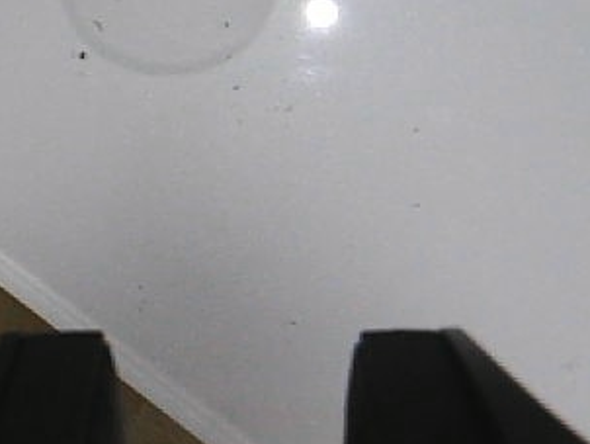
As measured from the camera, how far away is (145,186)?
1.221 ft

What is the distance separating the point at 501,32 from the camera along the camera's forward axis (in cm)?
41.0

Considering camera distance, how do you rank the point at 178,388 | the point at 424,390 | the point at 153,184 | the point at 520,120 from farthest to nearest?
the point at 520,120 → the point at 153,184 → the point at 178,388 → the point at 424,390

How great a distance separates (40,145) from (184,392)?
112 mm

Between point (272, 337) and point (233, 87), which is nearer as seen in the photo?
point (272, 337)

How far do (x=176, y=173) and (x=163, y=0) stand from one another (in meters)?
0.080

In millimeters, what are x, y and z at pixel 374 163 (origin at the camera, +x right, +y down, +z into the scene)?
(31, -23, 385)

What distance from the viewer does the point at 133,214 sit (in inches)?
14.49

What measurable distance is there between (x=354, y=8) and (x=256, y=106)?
0.207 feet

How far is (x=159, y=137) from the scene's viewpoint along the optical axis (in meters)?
0.380

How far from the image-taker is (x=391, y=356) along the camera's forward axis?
0.108 metres

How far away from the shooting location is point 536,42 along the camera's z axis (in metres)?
0.410

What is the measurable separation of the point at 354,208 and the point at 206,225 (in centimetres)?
5.8

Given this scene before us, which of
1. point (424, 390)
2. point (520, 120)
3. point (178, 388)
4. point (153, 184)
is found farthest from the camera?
point (520, 120)

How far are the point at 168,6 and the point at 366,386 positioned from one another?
1.056ft

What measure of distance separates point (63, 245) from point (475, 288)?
0.512ft

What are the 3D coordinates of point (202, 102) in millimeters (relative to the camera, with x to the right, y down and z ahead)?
(-38, -48, 387)

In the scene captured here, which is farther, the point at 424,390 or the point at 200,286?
the point at 200,286

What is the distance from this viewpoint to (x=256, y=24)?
40.1 centimetres

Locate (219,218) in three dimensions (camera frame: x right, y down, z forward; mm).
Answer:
(-29, -1, 371)

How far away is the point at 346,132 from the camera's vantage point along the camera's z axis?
0.388m

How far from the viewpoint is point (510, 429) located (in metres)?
0.091

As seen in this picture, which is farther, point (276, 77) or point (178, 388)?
point (276, 77)
